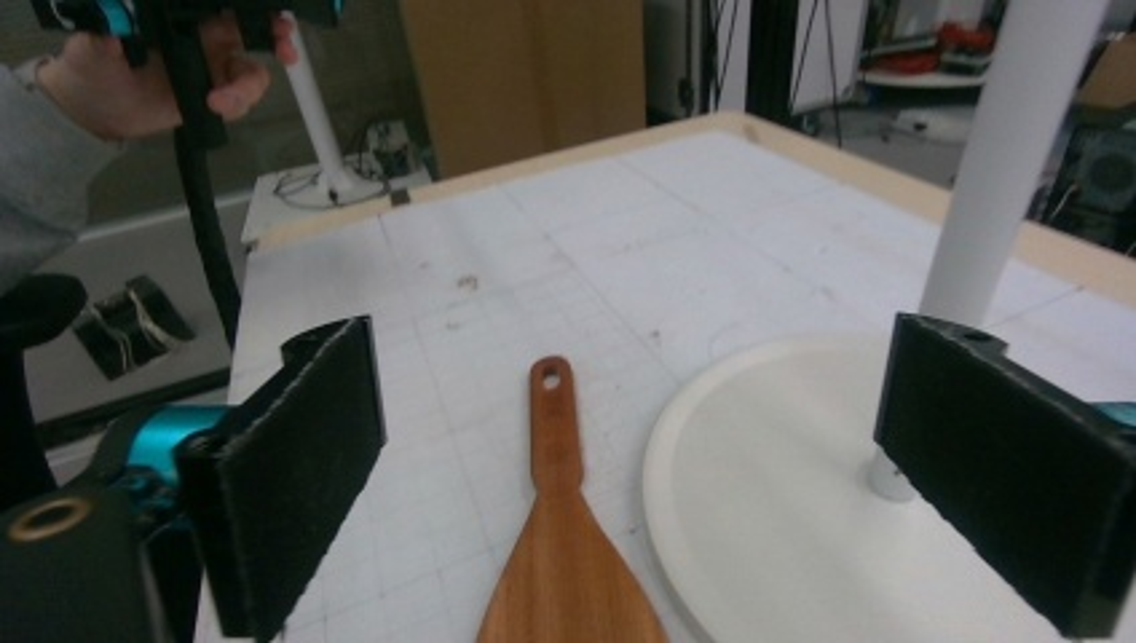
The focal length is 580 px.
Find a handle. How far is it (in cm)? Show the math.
Position in the image: (558, 464)
Opposite edges: (531, 424), (577, 424)
Apparent size = 577 - 531 = 46 px
Physical size ≈ 2.3 cm
Distance from the camera = focal length · physical size / apparent size = 580 · 2.3 / 46 = 29.0 cm
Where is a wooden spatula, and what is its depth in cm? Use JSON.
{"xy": [569, 596], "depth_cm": 22.5}
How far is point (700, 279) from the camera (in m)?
0.409
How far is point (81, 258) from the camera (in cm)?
227.3
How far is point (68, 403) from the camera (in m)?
1.489
